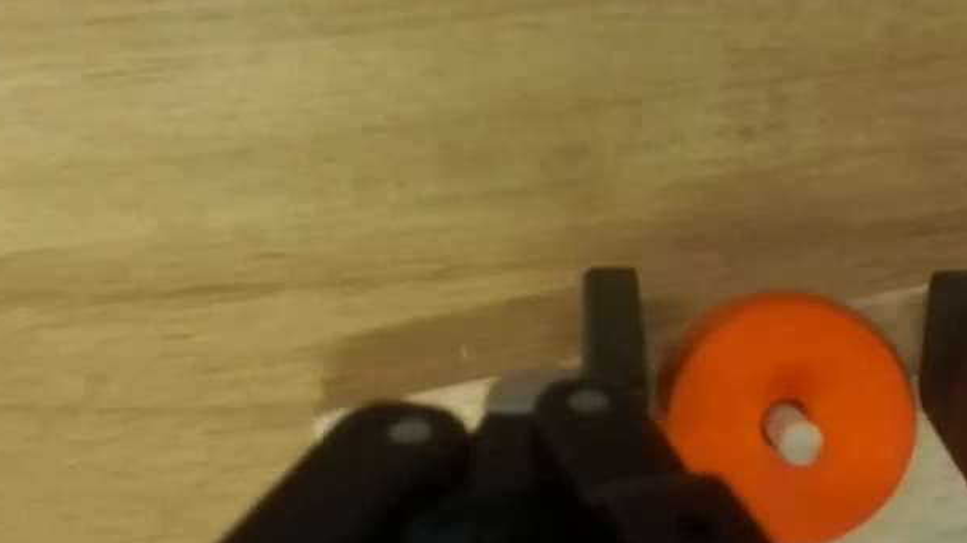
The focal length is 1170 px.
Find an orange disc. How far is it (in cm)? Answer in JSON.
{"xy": [781, 349], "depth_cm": 16.6}
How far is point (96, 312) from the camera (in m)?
0.183
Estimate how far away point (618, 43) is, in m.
0.183
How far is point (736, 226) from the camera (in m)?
0.187
